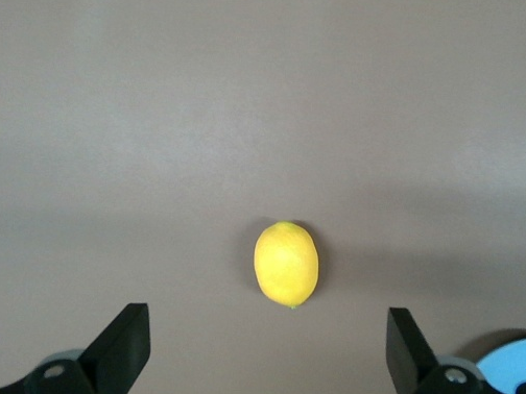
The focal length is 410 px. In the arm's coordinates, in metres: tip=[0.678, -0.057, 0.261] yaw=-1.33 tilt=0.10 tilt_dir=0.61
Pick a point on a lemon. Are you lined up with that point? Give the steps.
Lemon: pixel (285, 252)
Going straight down, the gripper lands at: (292, 243)
Gap right in the image: about -0.007 m
Gap up in the image: about -0.008 m
Image right, in the arm's axes = (cos(yaw), sin(yaw)) = (cos(-1.33), sin(-1.33)) = (0.238, -0.971)
Image up, in the arm's axes = (-sin(yaw), cos(yaw)) = (0.971, 0.238)
Move = gap right * image right + gap up * image up = -0.007 * (0.238, -0.971) + (-0.008) * (0.971, 0.238) = (-0.009, 0.005) m
New position = tip + move = (0.678, -0.057) + (-0.009, 0.005) = (0.669, -0.052) m
Distance to move = sqrt((-0.009)^2 + 0.005^2) = 0.010 m
Lined up (within 0.02 m)? 0.010 < 0.02, so yes
